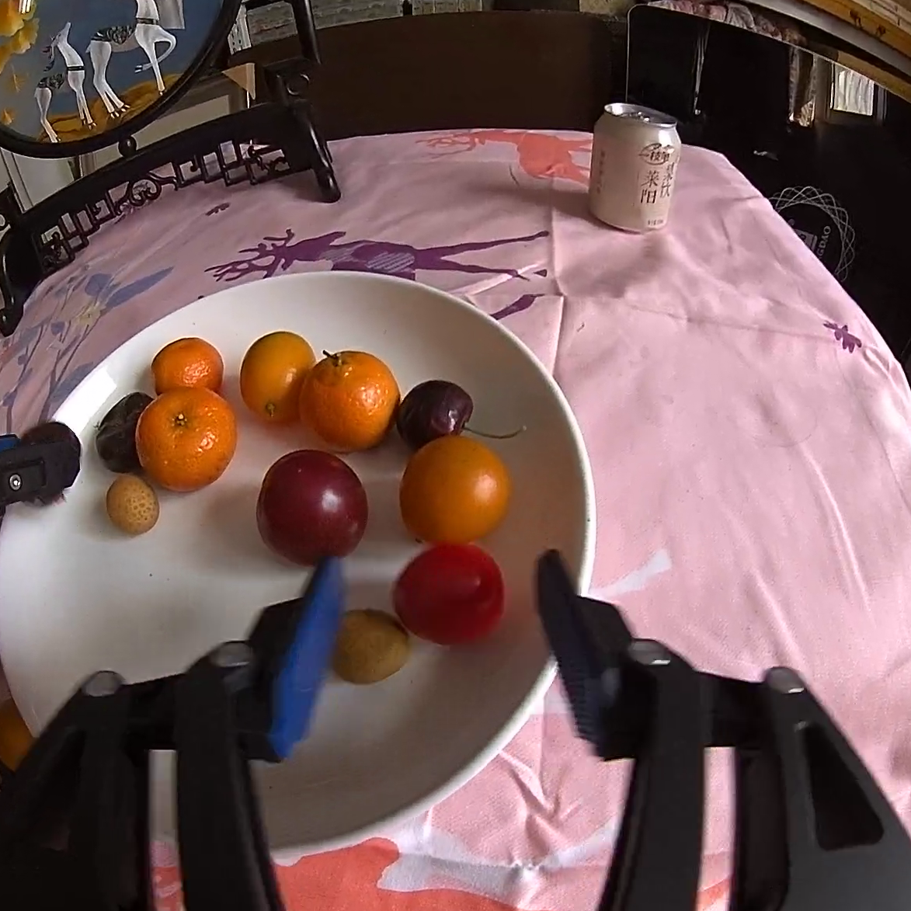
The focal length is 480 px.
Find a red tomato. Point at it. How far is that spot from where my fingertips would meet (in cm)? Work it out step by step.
Where the fingertips would meet: at (447, 573), depth ≈ 12.9 cm
Red tomato: at (451, 592), depth ≈ 13.0 cm
Ahead = object depth − fingertip depth = 13.0 − 12.9 = 0.1 cm
Right of the fingertips ≈ 0.1 cm
Down from the fingertips ≈ 0.6 cm
Distance = √(ahead² + right² + down²) = √(0.1² + 0.1² + 0.6²) = 0.6 cm
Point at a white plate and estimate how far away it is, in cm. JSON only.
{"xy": [89, 599], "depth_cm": 15.7}
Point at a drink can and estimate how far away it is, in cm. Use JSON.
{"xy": [637, 147], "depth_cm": 25.7}
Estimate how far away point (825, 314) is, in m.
0.23
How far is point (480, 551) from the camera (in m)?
0.14
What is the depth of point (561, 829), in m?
0.11
